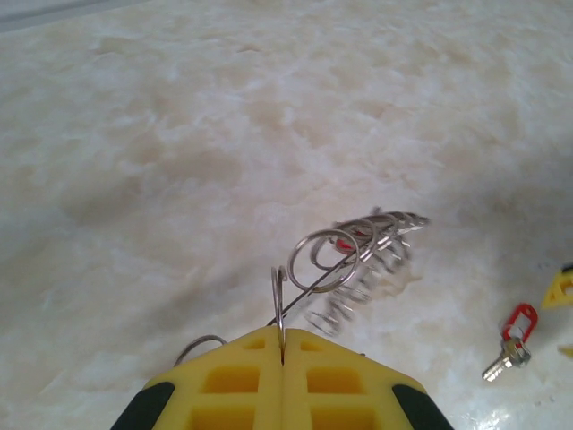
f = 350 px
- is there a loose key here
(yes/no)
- Yes
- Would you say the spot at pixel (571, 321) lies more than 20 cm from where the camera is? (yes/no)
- Yes
